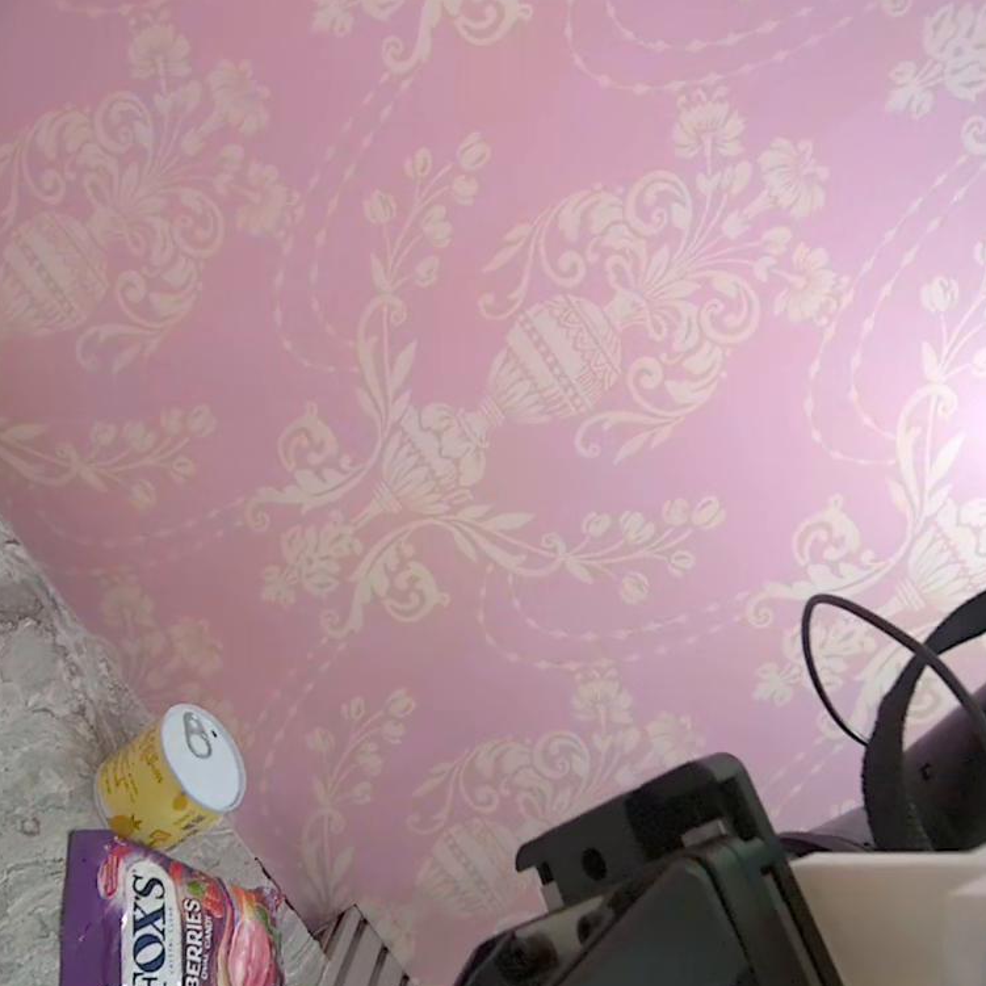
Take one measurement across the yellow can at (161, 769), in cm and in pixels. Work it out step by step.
Physical size ≈ 7.1 cm
Edge pixels: (135, 738), (209, 827)
Size in pixels = √((209 − 135)² + (827 − 738)²) = 116 px
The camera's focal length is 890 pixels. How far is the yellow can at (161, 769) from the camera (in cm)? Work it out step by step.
Distance = focal length × physical size / size in pixels = 890 × 7.1 / 116 = 54.5 cm
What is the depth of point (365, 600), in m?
0.70
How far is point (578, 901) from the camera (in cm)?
20.2
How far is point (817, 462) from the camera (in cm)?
63.4
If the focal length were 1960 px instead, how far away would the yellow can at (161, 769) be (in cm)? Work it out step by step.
Distance = focal length × physical size / size in pixels = 1960 × 7.1 / 116 = 120.0 cm
